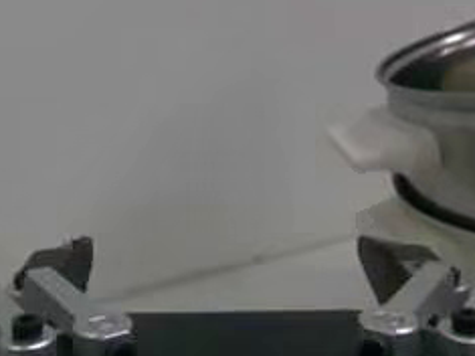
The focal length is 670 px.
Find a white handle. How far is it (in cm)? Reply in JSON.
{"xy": [381, 144], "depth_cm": 34.9}
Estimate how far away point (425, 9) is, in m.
0.670
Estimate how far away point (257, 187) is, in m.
0.697
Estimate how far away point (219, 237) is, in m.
0.706
